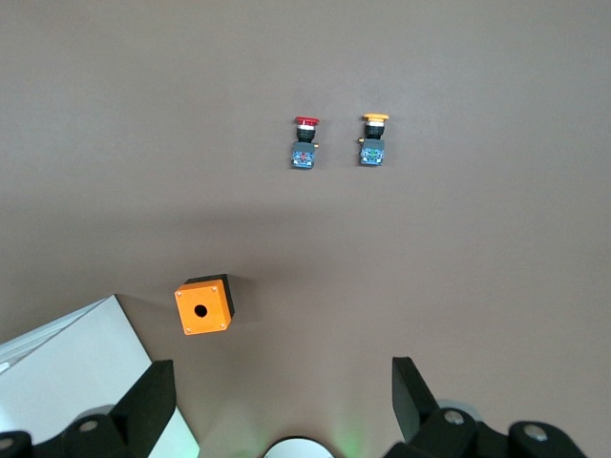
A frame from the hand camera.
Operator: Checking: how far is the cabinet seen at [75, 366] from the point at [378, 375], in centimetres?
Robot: It's about 49.5 cm.
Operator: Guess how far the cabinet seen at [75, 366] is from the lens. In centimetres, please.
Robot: 51.9 cm from the camera.
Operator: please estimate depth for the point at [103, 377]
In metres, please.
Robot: Close to 0.564 m.
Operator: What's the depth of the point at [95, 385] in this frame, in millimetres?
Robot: It's roughly 543 mm from the lens.
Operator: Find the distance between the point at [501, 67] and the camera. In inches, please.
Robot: It's roughly 22.3 in from the lens.
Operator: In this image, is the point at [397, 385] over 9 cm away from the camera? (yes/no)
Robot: Yes
